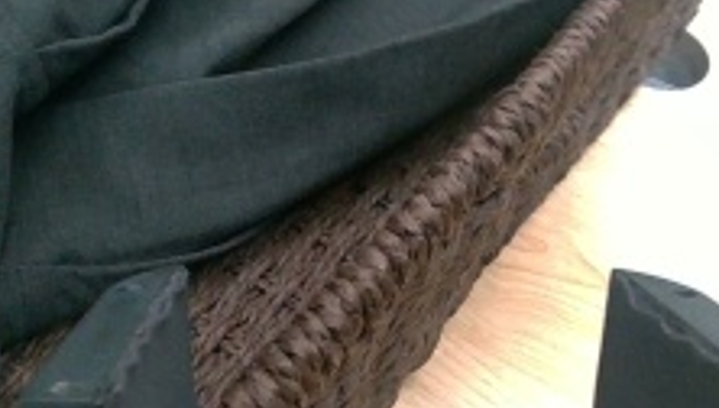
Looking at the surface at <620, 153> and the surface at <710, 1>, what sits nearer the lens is the surface at <620, 153>.
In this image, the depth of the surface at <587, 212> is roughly eleven inches.
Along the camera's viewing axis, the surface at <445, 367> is nine inches out.
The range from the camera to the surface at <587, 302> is ten inches.
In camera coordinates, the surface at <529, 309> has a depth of ten inches.
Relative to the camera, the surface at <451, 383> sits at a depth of nine inches.
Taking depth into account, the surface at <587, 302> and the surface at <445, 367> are two inches apart.
